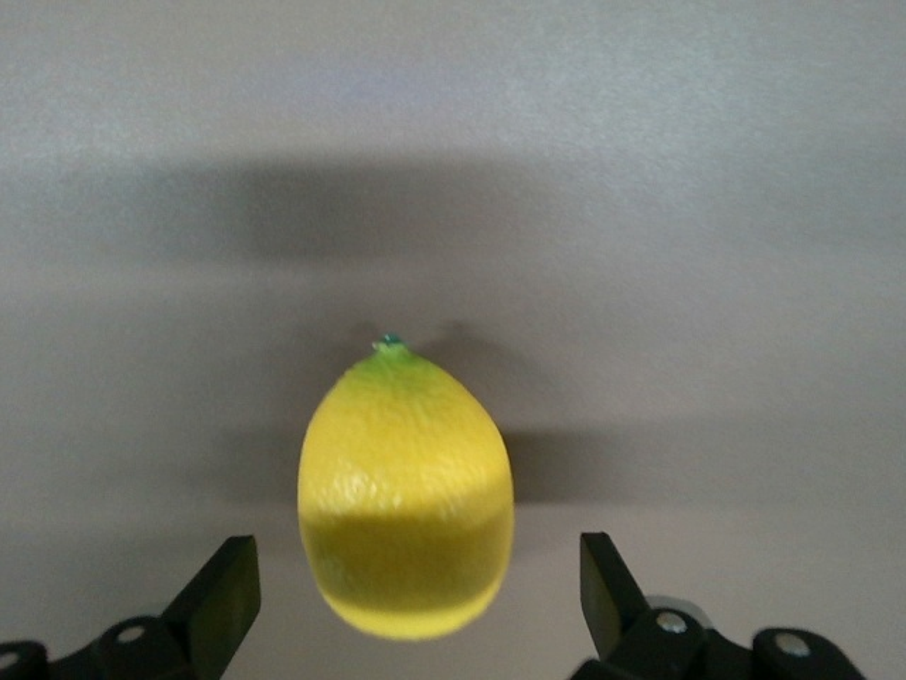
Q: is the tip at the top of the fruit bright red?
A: no, the tip at the top is green.
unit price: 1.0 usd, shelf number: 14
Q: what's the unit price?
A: 1.0 usd
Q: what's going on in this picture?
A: a yellow lemon sits on a plain grey surface between two black gripper fingers, with soft shadows around it.
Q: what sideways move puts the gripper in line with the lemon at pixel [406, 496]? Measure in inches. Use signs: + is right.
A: -0.1
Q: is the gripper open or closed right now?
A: it's open
